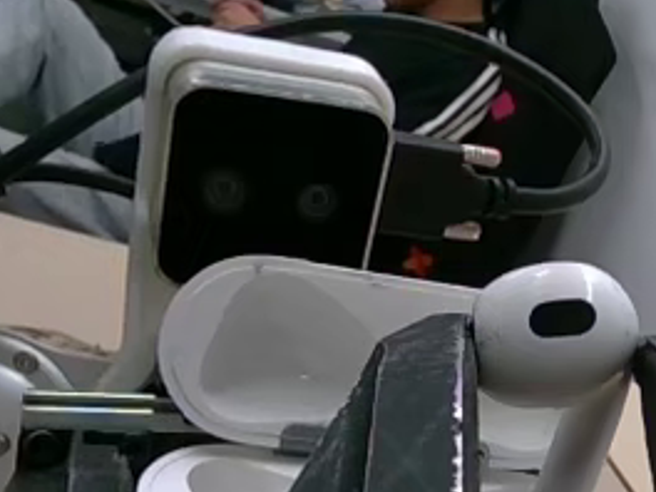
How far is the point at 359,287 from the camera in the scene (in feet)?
0.551

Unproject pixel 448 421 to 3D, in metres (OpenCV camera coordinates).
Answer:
(0.009, 0.013, 0.073)

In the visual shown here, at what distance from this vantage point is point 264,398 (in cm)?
15.9

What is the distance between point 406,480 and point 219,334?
117 millimetres

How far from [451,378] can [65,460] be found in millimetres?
121

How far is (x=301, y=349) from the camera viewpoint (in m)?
0.165

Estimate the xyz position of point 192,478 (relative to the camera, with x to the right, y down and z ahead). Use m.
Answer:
(-0.019, 0.033, 0.141)

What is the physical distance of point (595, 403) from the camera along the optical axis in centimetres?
10.6

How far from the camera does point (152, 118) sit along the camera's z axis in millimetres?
182

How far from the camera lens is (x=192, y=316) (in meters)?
0.167

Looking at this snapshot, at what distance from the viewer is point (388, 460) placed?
69 millimetres

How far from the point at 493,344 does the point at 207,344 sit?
7.8 centimetres

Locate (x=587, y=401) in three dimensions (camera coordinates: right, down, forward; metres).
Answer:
(0.028, 0.017, 0.105)

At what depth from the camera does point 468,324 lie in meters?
0.098

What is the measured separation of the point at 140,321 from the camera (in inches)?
8.17
